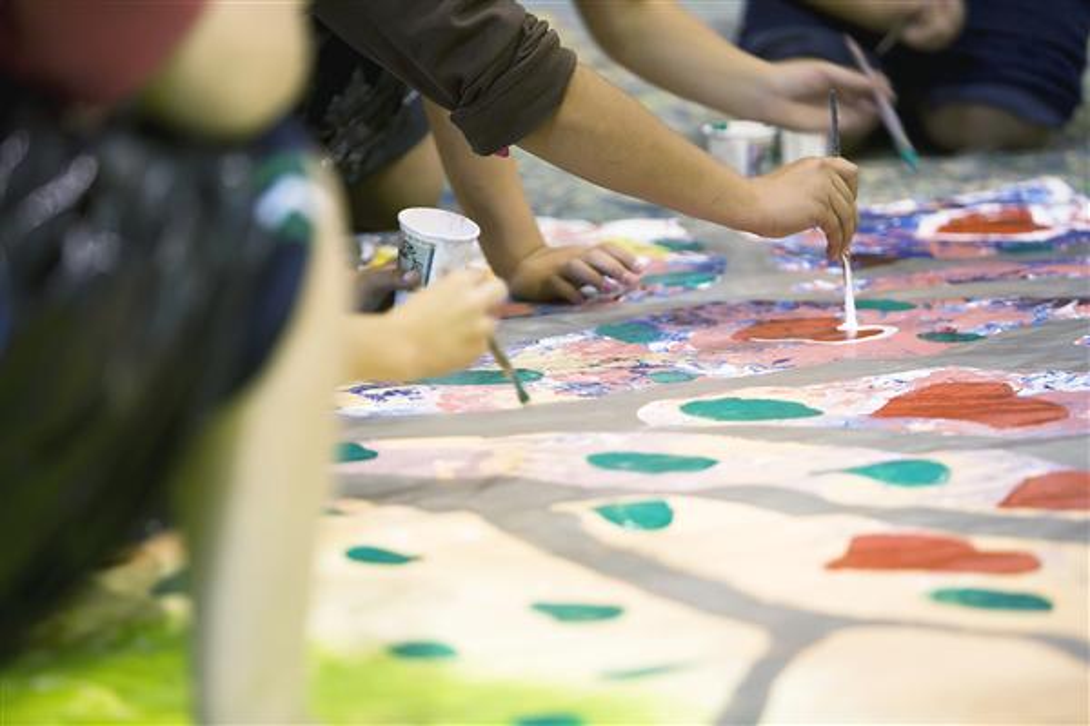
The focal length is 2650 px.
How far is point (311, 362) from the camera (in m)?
1.561
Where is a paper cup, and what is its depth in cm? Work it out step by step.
Location: (436, 242)
Edges: (402, 240), (476, 244)
Apparent span = sqrt((476 - 402)^2 + (244 - 240)^2) = 74 px
Actual span ≈ 6.6 cm
Distance = focal length * actual span / apparent span = 2650 * 6.6 / 74 = 236.4 cm
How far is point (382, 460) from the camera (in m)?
2.048
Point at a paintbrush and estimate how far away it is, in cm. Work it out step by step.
Location: (847, 256)
Edges: (831, 89), (852, 334)
Apparent span = sqrt((852 - 831)^2 + (334 - 89)^2) = 246 px
Actual span ≈ 22.3 cm
Distance = focal length * actual span / apparent span = 2650 * 22.3 / 246 = 240.2 cm
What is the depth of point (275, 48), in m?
1.559
